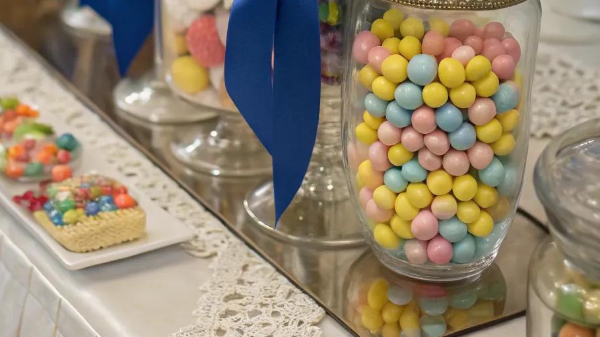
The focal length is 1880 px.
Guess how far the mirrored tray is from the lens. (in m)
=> 1.29
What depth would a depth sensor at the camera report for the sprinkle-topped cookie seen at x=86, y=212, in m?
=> 1.22
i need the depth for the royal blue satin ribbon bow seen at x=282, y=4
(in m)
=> 1.16
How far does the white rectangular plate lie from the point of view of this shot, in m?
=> 1.28
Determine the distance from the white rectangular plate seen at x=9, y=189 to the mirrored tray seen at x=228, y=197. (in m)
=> 0.15
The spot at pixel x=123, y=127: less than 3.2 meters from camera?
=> yep
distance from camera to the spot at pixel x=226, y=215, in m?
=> 1.26
